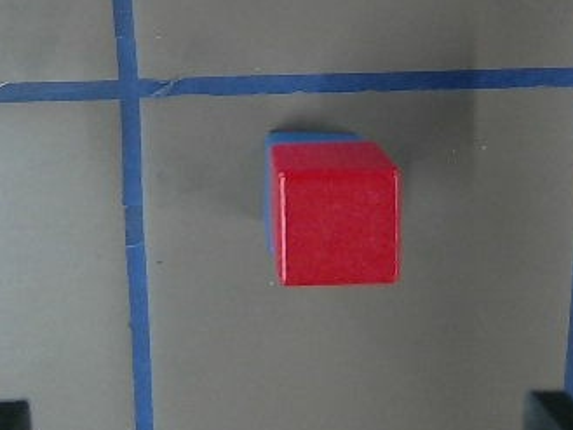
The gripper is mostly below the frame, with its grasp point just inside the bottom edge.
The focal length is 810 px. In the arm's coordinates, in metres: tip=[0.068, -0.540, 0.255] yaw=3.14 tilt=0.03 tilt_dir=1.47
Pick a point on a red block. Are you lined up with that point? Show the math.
Red block: at (335, 190)
Where the gripper would land: (238, 161)
Error right in the image ≈ 0.037 m
Error up in the image ≈ 0.005 m (measured in the arm's xy plane; from this camera angle, the point appears below the landing spot)
Image right, in the arm's axes = (cos(yaw), sin(yaw)) = (cos(3.14), sin(3.14)) = (-1.000, 0.002)
Image up, in the arm's axes = (-sin(yaw), cos(yaw)) = (-0.002, -1.000)
Move = error right × image right + error up × image up = 0.037 × (-1.000, 0.002) + 0.005 × (-0.002, -1.000) = (-0.037, -0.005) m
Target = tip + move = (0.068, -0.540) + (-0.037, -0.005) = (0.031, -0.545) m
Length of the move = √((-0.037)² + (-0.005)²) = 0.037 m
Lined up (within 0.02 m)? 0.037 ≥ 0.02, so no
